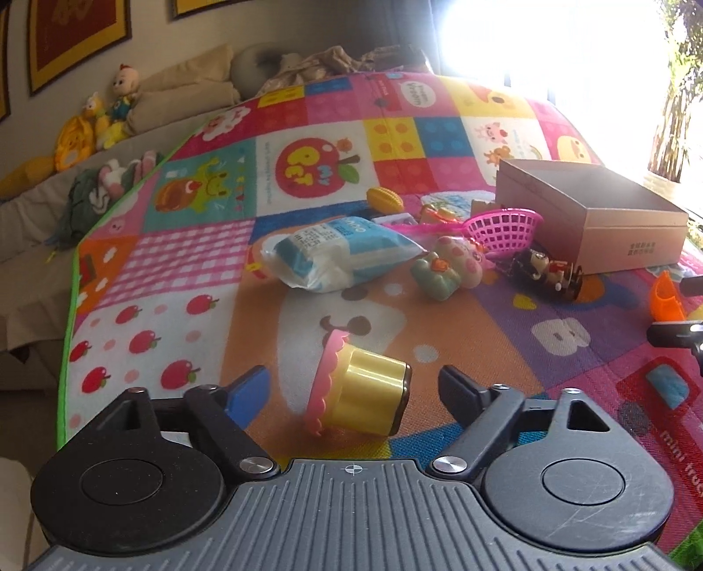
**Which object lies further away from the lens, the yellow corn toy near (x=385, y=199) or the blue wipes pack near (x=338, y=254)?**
The yellow corn toy.

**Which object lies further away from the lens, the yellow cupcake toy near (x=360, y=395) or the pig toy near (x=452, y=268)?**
The pig toy.

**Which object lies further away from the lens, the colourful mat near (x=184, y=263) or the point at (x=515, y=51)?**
The point at (x=515, y=51).

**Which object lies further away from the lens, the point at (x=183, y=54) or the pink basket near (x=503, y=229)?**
The point at (x=183, y=54).

